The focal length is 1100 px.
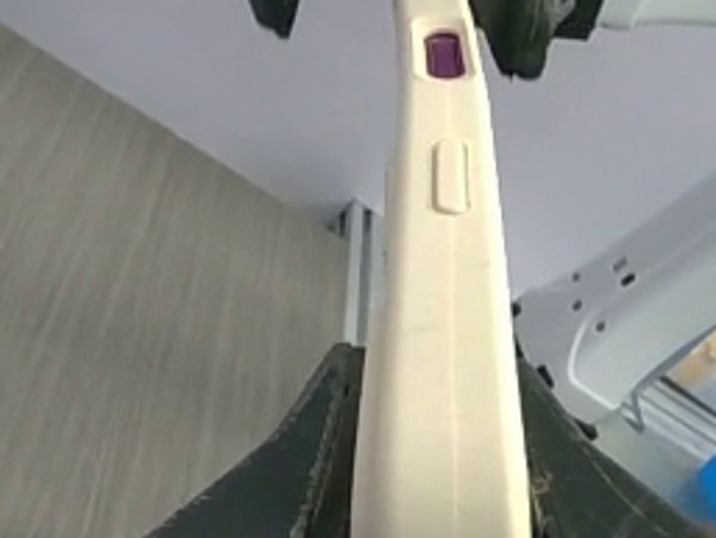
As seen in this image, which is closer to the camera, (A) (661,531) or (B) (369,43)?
(A) (661,531)

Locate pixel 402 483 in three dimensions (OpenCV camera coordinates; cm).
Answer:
(0.3, 1.6, 8.1)

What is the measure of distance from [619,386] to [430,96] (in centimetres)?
44.1

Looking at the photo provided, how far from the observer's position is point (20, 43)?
2.448 ft

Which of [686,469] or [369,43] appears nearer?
[369,43]

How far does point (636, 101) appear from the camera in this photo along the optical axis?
2.702 feet

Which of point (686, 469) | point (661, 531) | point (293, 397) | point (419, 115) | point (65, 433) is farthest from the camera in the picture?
point (686, 469)

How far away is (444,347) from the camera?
91 mm

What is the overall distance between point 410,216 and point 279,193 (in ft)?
2.540

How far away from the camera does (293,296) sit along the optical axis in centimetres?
74.4

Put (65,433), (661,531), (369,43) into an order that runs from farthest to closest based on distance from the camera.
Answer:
(369,43) > (65,433) > (661,531)

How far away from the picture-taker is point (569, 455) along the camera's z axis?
0.101 meters

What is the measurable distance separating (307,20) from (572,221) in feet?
0.897

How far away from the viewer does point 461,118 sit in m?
0.131

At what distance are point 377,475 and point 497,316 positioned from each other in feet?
0.066

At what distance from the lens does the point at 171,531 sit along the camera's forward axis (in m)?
0.086

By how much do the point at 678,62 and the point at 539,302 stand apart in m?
0.321

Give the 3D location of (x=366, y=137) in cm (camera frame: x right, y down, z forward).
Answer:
(0.8, -10.2, 85.2)

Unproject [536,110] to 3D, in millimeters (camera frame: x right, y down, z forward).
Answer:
(138, -122, 833)

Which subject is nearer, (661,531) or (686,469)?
(661,531)

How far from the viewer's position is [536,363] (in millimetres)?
557

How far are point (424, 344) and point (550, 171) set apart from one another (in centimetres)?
79.3

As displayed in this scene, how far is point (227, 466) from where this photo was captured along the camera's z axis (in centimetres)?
59.4
